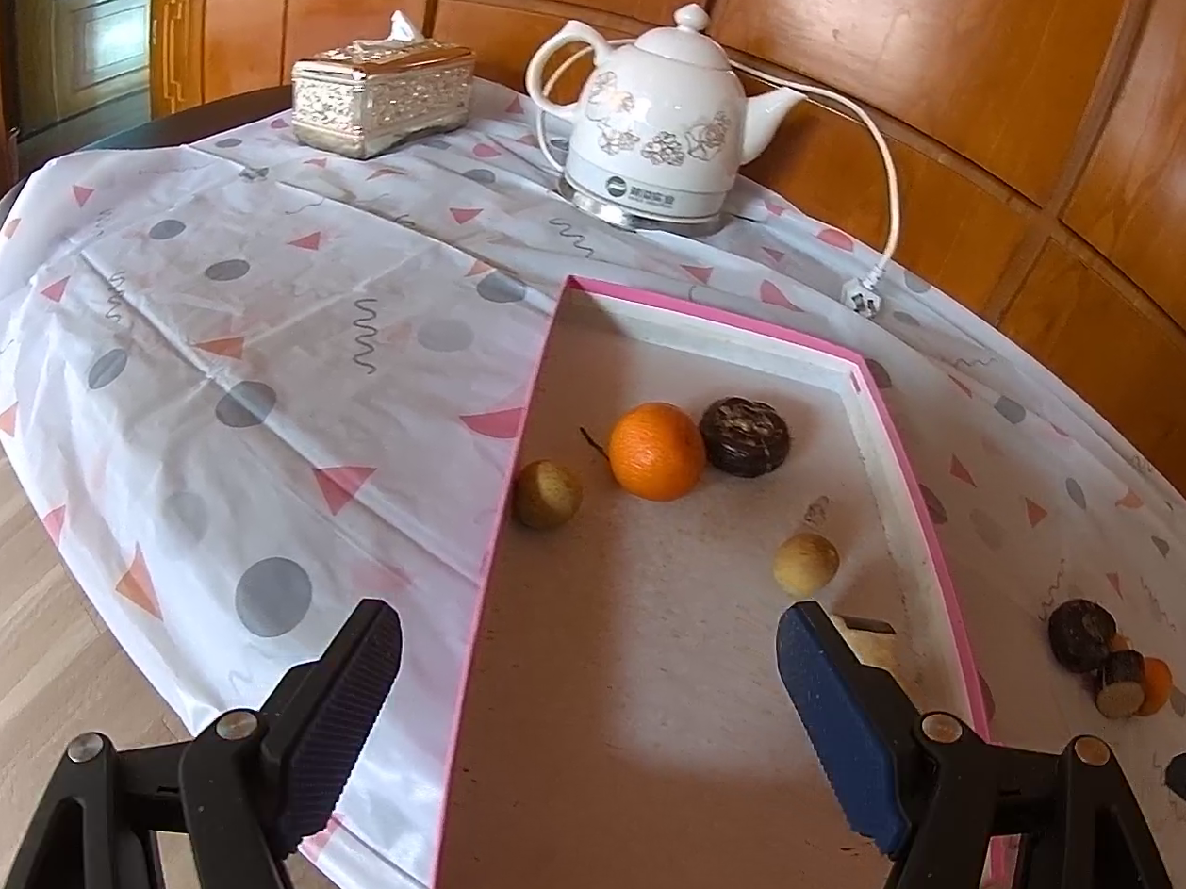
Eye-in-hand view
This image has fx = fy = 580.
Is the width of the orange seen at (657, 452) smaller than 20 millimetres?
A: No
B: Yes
A
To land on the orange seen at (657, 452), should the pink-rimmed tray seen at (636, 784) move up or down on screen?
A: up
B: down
A
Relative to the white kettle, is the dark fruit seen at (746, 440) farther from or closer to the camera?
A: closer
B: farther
A
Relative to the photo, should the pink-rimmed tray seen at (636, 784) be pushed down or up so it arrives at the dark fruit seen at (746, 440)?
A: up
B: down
A
